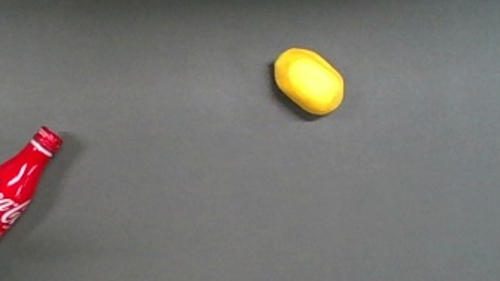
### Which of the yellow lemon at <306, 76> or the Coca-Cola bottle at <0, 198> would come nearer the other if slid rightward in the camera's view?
The Coca-Cola bottle.

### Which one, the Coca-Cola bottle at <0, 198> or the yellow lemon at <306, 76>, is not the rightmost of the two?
The Coca-Cola bottle.

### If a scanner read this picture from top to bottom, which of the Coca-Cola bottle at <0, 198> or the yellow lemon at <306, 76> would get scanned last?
The Coca-Cola bottle.

